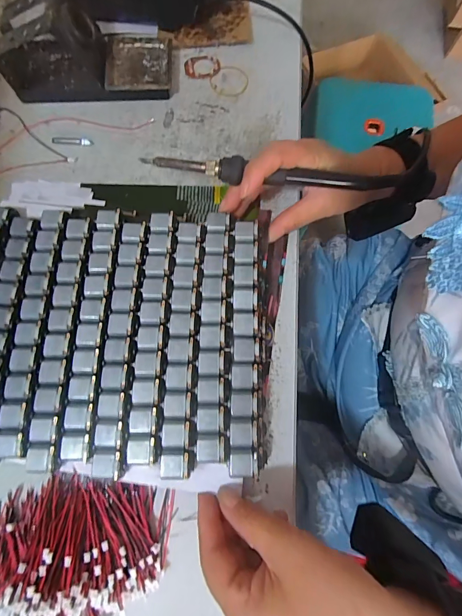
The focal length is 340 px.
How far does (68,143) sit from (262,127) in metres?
0.202

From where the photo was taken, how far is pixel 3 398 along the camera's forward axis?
24.6cm

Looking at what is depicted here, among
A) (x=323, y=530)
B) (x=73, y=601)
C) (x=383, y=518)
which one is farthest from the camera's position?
(x=323, y=530)

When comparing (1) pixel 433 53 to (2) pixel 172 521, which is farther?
(1) pixel 433 53

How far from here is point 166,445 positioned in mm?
244

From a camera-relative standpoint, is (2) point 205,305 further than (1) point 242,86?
No

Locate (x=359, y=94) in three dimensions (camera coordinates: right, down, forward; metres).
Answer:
(0.288, -0.483, 0.772)

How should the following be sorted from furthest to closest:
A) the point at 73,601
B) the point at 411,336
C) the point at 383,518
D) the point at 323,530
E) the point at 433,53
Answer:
1. the point at 433,53
2. the point at 323,530
3. the point at 411,336
4. the point at 383,518
5. the point at 73,601

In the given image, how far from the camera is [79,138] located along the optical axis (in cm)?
34.3

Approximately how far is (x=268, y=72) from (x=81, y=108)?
20.7cm

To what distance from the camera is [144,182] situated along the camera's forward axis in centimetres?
33.5

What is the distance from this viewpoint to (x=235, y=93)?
36.8 cm

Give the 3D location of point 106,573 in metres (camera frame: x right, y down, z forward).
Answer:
(-0.083, 0.175, 0.231)

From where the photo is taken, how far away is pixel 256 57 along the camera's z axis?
14.91 inches

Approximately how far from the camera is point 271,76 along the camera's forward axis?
14.70 inches

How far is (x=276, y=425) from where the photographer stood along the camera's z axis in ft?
0.920

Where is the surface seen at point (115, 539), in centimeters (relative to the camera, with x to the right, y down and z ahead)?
(-8.0, 16.0, 24.0)

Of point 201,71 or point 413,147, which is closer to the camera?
point 413,147

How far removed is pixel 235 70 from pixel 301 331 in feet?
1.021

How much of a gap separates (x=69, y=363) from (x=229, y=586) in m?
0.176

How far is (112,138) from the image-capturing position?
0.348 m

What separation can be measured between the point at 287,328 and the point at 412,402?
0.114 m

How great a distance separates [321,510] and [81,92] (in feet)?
1.724
